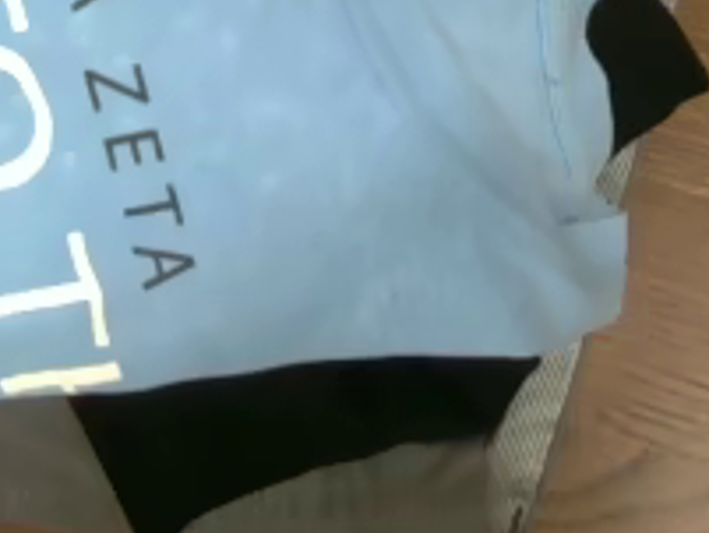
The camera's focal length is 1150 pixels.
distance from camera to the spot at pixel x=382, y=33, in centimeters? Approximately 30.3 cm
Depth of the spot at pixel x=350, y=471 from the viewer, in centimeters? Approximately 35.2 cm
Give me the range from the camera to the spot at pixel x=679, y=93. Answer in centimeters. Approximately 36.4 cm
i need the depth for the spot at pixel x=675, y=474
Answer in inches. Approximately 15.2 in
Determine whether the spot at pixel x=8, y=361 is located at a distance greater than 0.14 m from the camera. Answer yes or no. Yes
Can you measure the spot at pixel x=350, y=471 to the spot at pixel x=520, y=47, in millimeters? Approximately 135 mm
